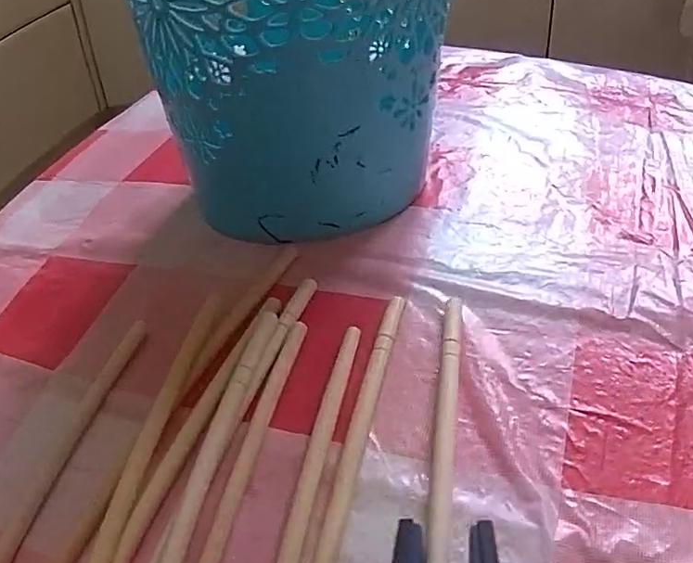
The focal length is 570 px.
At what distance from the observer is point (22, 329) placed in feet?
0.658

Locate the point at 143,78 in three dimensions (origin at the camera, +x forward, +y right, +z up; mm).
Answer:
(1334, -526, 532)

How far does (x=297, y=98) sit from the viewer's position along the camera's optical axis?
0.578 feet

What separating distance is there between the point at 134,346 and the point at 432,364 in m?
0.099

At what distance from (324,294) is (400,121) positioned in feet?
0.219

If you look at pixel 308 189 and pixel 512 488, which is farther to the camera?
pixel 308 189

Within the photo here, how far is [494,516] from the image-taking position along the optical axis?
4.87 inches

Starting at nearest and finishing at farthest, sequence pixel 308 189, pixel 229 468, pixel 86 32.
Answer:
pixel 229 468 → pixel 308 189 → pixel 86 32

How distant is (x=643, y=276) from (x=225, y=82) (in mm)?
155

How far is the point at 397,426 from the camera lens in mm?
148

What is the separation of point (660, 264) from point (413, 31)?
0.121 meters

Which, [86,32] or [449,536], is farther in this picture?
[86,32]

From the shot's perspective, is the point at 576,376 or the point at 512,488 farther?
the point at 576,376

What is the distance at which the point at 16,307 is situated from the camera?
21.2cm

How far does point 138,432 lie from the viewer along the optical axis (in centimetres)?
15.7

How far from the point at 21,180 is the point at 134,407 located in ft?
4.370

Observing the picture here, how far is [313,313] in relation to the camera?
0.614 feet

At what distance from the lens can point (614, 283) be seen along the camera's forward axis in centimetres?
18.1

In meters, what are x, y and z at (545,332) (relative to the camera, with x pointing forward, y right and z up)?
(0.168, 0.061, -0.015)

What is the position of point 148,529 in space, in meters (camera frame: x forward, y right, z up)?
(0.131, -0.053, -0.060)

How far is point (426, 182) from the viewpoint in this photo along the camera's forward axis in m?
0.241

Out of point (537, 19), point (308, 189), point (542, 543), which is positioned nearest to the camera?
point (542, 543)

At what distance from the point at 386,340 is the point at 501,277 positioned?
49 mm
